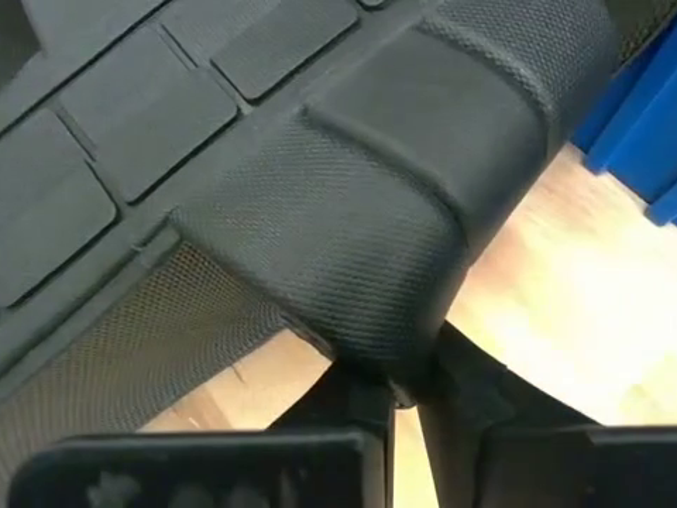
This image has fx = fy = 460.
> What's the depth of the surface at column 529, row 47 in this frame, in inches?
3.2 in
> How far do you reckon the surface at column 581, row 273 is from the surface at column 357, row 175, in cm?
12.7 cm
